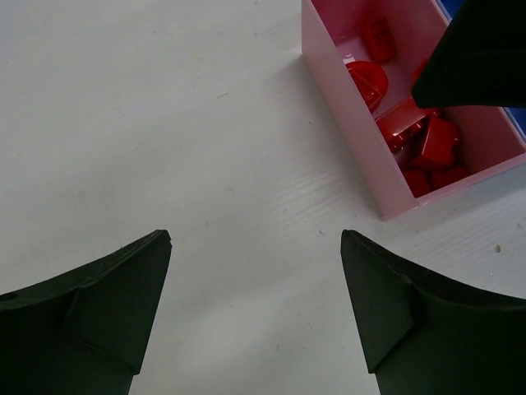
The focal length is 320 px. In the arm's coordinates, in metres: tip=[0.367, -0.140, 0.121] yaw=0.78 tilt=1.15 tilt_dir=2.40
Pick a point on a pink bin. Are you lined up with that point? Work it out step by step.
Pink bin: pixel (494, 147)
Where the gripper would land if it went straight down: (272, 257)
Gap right in the image ~ 0.146 m
Gap up in the image ~ 0.062 m
Image right, in the arm's axes = (cos(yaw), sin(yaw)) = (cos(0.78), sin(0.78)) = (0.711, 0.703)
Image up, in the arm's axes = (-sin(yaw), cos(yaw)) = (-0.703, 0.711)
Move = gap right * image right + gap up * image up = 0.146 * (0.711, 0.703) + 0.062 * (-0.703, 0.711) = (0.060, 0.147) m
Goal = tip + move = (0.367, -0.140) + (0.060, 0.147) = (0.427, 0.007) m
Length of the move = sqrt(0.060**2 + 0.147**2) = 0.159 m
Lined up (within 0.02 m)? 0.159 >= 0.02, so no
